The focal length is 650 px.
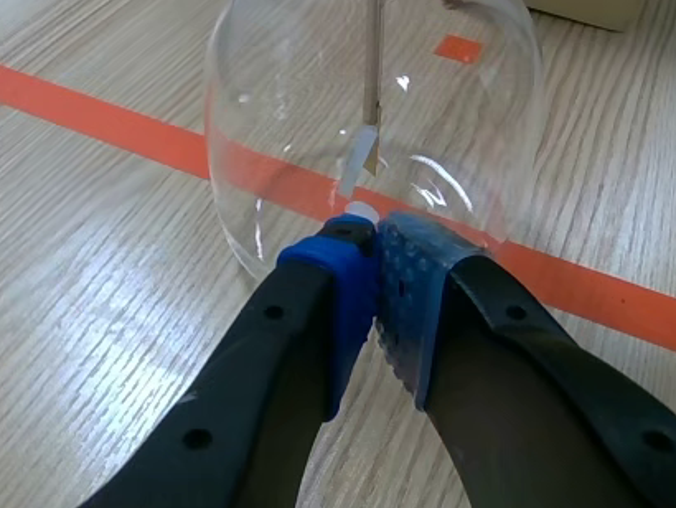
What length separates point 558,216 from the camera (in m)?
0.225

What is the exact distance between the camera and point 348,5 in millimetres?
134

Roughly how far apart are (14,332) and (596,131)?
0.722ft

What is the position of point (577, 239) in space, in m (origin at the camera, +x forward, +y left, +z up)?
(0.219, -0.080, 0.005)

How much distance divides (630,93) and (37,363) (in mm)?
247

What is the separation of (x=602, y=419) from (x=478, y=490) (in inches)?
1.55

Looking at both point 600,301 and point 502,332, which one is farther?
point 600,301

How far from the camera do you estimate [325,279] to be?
116 mm

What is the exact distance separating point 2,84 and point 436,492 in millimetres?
233

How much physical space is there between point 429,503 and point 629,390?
9.0 centimetres

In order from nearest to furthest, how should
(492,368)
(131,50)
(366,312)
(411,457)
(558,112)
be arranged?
(492,368), (366,312), (411,457), (558,112), (131,50)

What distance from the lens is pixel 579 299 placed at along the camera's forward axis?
0.204 metres

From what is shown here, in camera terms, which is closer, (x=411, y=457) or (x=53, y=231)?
(x=411, y=457)

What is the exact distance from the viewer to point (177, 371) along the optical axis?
185mm

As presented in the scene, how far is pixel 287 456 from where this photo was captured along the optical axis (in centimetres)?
9.9

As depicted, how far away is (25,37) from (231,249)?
16.5 centimetres

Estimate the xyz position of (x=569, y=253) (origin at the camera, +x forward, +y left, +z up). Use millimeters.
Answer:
(215, -76, 0)

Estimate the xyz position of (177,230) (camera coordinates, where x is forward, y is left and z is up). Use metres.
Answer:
(0.217, 0.054, 0.008)

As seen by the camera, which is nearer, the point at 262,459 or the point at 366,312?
the point at 262,459

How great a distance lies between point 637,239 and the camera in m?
0.219

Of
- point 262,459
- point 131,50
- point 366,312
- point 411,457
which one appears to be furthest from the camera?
point 131,50

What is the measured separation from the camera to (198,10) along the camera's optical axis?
304mm

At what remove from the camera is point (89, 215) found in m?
0.221
